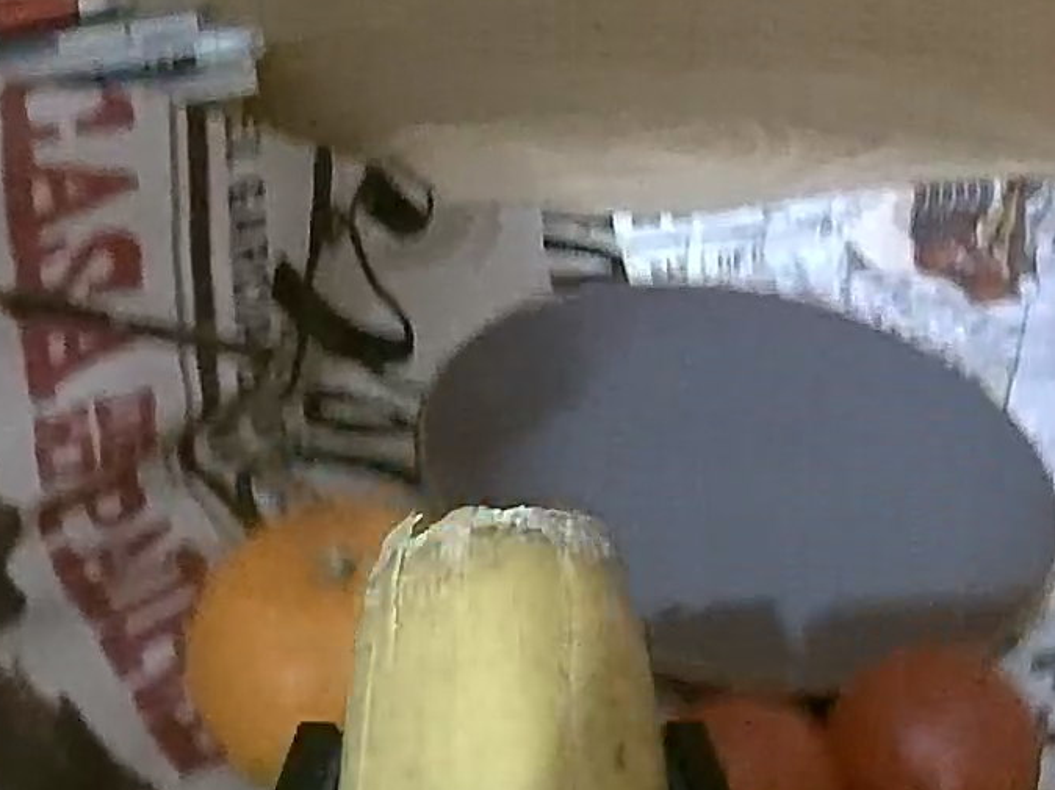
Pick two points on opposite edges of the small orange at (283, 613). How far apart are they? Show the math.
True span ≈ 5.8 cm
Endpoints: (237, 767), (318, 501)
Apparent span = √((318 - 237)² + (767 - 501)²) = 278 px
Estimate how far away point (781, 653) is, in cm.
22.3
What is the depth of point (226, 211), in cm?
26.2
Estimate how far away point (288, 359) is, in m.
0.304
